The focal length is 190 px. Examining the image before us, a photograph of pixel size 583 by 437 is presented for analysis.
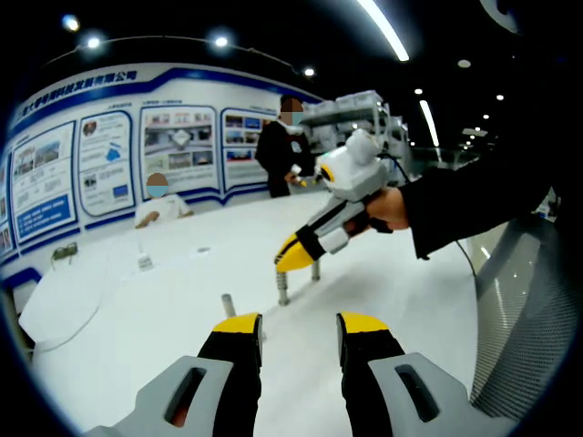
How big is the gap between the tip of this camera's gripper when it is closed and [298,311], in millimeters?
150

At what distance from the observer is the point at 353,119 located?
8.114 ft

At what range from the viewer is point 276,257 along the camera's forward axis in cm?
26.2

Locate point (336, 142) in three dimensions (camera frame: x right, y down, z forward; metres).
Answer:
(0.615, -1.219, 2.701)

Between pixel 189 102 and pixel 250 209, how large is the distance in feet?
5.923

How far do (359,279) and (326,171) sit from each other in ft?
0.659

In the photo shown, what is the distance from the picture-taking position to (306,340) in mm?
197

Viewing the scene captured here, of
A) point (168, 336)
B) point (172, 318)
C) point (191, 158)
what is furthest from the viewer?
point (191, 158)

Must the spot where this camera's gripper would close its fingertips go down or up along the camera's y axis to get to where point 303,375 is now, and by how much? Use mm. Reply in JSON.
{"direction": "down", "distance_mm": 94}

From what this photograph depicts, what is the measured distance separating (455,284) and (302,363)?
292 mm

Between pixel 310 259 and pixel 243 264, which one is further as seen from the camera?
pixel 243 264

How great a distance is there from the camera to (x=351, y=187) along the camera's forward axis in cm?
20.7

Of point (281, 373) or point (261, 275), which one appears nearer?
point (281, 373)

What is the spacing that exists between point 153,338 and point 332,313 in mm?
255

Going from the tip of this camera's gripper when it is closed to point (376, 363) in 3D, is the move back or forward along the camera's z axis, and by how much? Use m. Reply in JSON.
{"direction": "back", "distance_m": 0.062}

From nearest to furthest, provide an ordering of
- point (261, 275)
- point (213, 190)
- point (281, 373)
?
point (281, 373), point (261, 275), point (213, 190)

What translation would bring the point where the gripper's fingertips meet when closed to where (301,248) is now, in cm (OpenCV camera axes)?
(0.4, -2.9, 10.9)

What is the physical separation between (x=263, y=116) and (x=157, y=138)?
153.2cm

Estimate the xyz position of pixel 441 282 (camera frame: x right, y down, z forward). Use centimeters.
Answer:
(26.0, 10.7, 26.2)

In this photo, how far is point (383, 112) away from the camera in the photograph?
215.6cm

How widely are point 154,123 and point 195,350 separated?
7.433 feet

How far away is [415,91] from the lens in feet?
9.636

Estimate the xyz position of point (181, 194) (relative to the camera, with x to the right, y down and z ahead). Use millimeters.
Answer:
(-1290, -324, 1896)

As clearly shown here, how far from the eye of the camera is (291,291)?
29.9 centimetres

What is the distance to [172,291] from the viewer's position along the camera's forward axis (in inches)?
11.30

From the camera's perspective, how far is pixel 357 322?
0.090 meters

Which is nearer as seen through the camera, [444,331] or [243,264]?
[444,331]
